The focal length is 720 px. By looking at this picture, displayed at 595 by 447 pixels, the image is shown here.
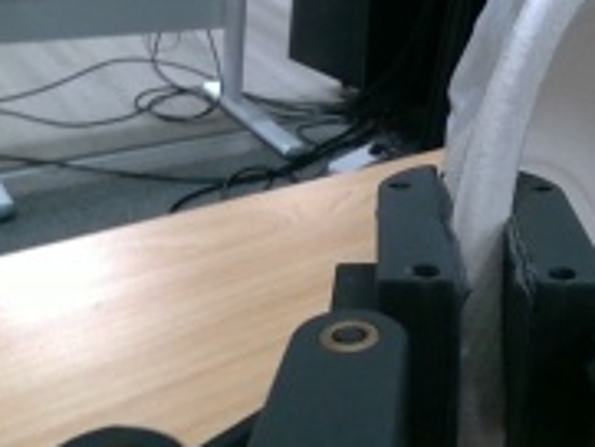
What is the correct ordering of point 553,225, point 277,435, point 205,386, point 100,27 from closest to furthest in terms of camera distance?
1. point 277,435
2. point 553,225
3. point 205,386
4. point 100,27

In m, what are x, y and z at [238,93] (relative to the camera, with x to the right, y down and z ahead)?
(-0.174, -0.405, 2.305)

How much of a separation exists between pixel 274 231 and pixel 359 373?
1.639 ft

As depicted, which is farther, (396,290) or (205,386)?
(205,386)

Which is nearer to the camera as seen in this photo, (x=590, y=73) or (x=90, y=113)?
(x=590, y=73)

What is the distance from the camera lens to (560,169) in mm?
175

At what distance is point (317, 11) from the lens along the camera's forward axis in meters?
2.21

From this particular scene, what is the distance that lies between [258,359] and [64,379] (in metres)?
0.11

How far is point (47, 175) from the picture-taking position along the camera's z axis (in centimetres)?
187.0

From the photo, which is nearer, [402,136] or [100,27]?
[100,27]

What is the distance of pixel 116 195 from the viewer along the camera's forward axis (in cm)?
182.1

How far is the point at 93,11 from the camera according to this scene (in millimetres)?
1965

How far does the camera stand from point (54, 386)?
16.42 inches

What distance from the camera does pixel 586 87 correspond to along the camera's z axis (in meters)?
0.17

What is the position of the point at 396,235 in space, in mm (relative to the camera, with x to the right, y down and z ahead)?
(13, 2, 94)

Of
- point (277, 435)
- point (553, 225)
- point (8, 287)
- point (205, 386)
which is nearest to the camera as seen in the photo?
point (277, 435)

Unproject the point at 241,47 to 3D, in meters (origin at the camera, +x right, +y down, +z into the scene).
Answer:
(-0.158, -0.530, 2.226)

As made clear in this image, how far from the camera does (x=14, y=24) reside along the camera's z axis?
1.89 metres

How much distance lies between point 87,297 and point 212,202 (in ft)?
4.42

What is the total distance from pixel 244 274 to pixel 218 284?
0.02 meters

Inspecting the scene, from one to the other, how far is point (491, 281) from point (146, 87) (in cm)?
238.3

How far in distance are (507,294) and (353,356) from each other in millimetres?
28

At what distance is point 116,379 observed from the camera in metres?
0.42
